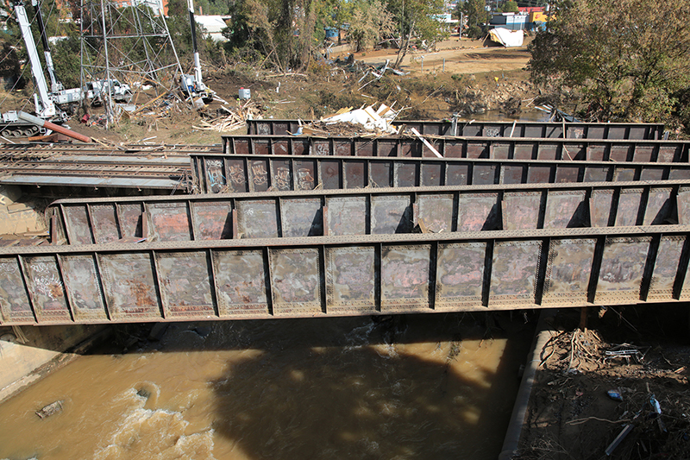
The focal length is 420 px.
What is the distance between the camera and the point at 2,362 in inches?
279

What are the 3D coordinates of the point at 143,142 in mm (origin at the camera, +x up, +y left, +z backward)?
(4208, 9728, -20188)

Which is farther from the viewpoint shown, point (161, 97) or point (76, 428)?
point (161, 97)

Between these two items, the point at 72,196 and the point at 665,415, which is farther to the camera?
the point at 72,196

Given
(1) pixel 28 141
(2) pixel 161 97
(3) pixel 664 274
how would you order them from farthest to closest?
(2) pixel 161 97 → (1) pixel 28 141 → (3) pixel 664 274

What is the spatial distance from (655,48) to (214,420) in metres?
20.6

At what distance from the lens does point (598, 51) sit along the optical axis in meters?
18.1

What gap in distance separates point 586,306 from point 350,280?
3.89 meters

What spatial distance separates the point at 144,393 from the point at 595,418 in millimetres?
7122

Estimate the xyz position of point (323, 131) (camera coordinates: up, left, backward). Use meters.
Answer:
(3.54, 0.79, -15.05)

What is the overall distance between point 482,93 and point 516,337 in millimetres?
27281

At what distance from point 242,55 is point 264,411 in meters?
35.7

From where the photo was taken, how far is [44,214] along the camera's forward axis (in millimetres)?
14422

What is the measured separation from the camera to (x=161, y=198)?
28.5 feet

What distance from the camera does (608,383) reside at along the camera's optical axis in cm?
618

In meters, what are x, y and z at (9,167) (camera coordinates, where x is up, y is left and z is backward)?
(2.21, 11.96, -14.88)

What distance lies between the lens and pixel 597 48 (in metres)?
18.1

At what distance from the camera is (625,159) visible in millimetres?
12922

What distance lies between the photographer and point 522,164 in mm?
10859

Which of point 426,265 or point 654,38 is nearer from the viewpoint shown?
point 426,265

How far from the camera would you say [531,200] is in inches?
345

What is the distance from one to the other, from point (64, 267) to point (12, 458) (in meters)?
2.94

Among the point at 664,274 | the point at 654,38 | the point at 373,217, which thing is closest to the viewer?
the point at 664,274
